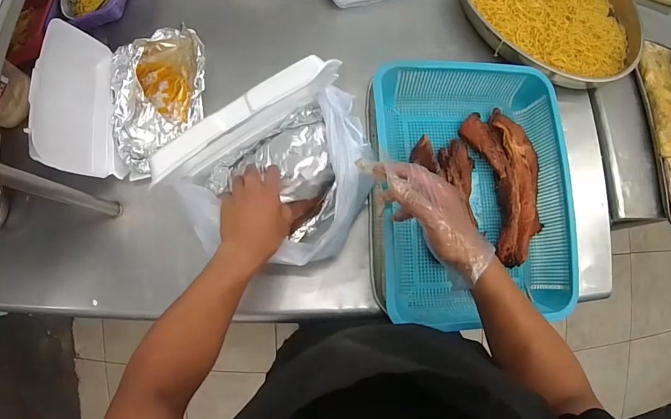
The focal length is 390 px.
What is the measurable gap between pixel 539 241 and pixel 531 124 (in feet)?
0.656

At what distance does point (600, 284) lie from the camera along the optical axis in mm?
592

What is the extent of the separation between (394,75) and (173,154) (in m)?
0.349

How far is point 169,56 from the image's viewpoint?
2.223 ft

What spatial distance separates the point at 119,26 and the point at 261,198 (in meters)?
0.629

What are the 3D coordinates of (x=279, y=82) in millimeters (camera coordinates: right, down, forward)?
(-65, -154, 446)

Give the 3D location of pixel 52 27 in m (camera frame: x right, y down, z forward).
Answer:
(-0.484, -0.341, 0.488)

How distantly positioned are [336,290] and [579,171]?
53.3 cm

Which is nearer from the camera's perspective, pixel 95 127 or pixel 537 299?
pixel 537 299

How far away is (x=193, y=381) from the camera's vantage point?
357 millimetres

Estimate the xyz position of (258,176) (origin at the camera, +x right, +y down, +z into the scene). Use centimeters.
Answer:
(-11.0, -4.9, 54.8)

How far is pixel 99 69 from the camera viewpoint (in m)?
0.618

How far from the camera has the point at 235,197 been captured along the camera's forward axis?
20.76 inches

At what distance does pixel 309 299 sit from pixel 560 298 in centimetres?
40.9

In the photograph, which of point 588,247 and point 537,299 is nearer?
point 537,299

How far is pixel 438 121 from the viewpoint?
0.643 m

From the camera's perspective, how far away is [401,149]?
0.641 m

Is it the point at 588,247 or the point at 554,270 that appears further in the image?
the point at 588,247

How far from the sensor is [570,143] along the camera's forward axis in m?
0.662

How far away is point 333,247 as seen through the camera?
56.2 centimetres

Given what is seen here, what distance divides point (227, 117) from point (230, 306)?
0.743 feet
